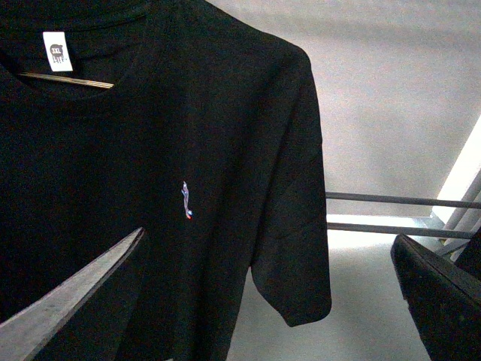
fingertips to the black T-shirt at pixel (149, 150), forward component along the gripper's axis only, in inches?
7 in
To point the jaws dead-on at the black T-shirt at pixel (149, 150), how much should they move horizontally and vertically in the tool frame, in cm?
left: 9 cm, down: 4 cm
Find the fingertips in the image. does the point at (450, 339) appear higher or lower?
lower
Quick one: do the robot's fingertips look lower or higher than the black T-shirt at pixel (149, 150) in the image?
lower
